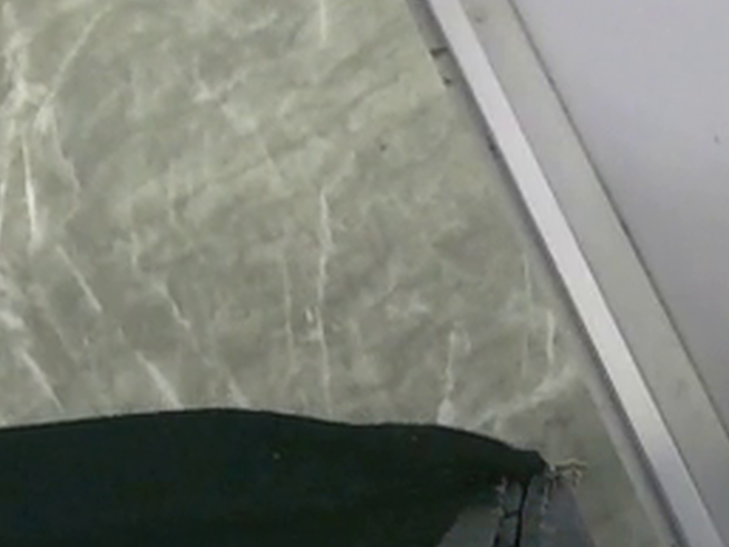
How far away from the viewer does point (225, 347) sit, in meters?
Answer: Approx. 0.335 m.
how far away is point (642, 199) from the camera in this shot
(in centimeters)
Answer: Approx. 30.1 cm.
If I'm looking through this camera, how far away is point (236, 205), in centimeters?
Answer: Approx. 35.2 cm.
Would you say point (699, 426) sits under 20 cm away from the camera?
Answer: No.
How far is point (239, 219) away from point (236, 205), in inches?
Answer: Approx. 0.2 in.
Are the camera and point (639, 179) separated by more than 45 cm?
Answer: No.
